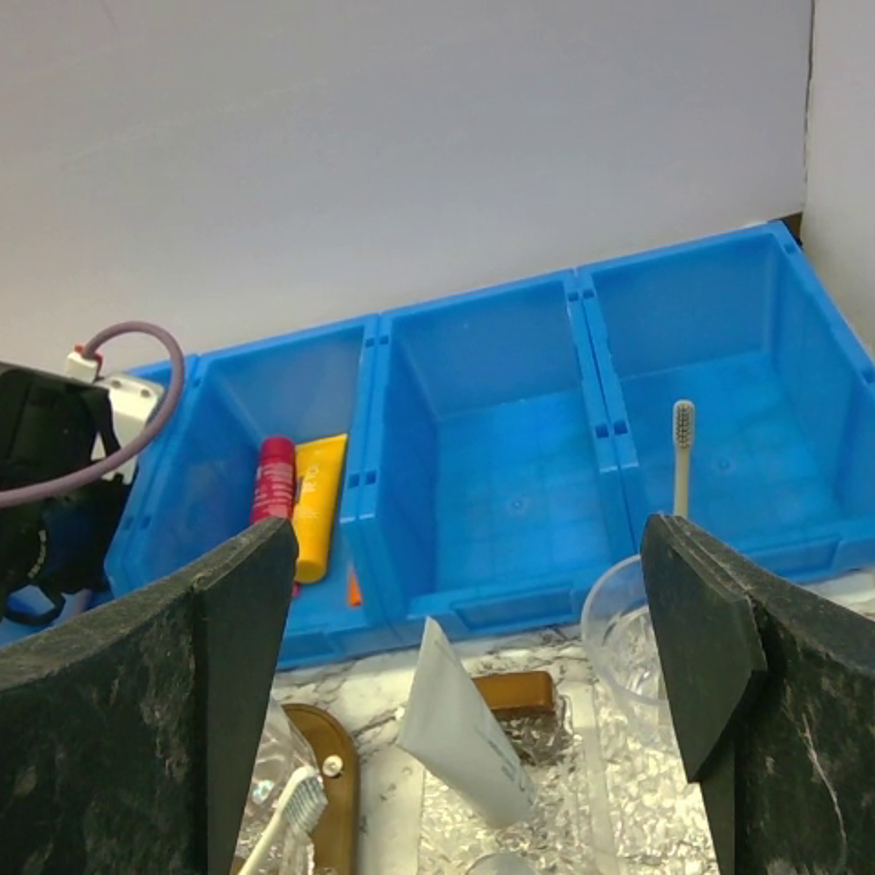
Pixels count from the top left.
the white tube near (451,730) depth value: 11.1 inches
the toothbrush near (301,802) depth value: 10.6 inches
the white tube near (451,730) offset left or right: 0.5 inches to the left
lateral correction for the toothbrush near (301,802): 2.7 inches to the left
